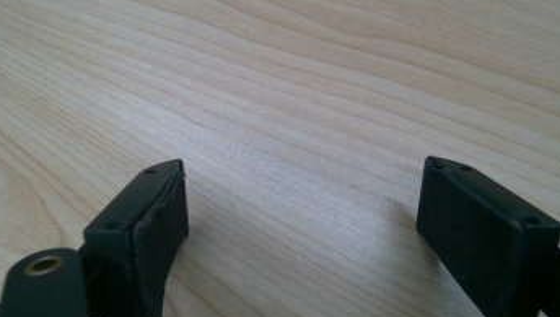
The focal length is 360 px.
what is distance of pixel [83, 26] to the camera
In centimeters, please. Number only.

15

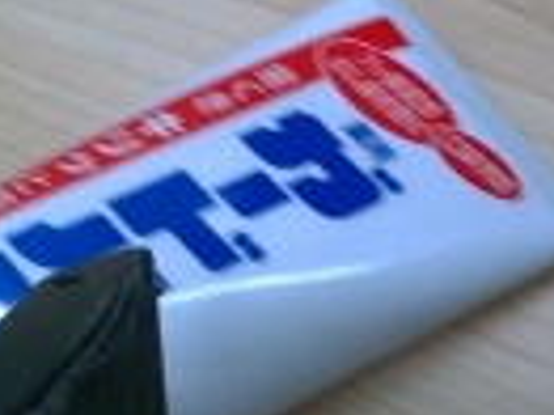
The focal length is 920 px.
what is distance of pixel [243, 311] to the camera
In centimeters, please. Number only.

13

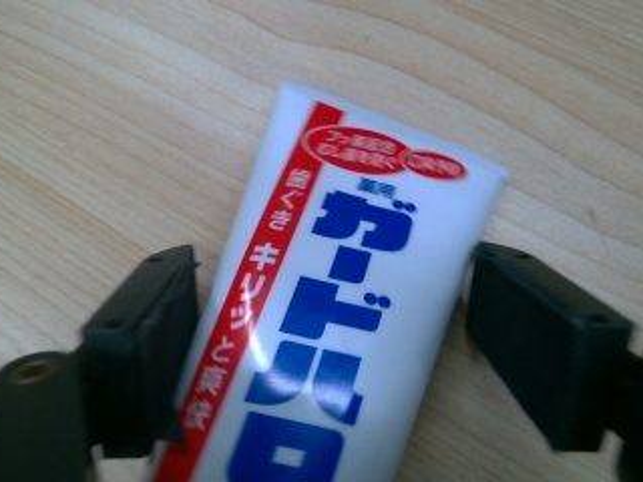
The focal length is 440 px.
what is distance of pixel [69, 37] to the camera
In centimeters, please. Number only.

12

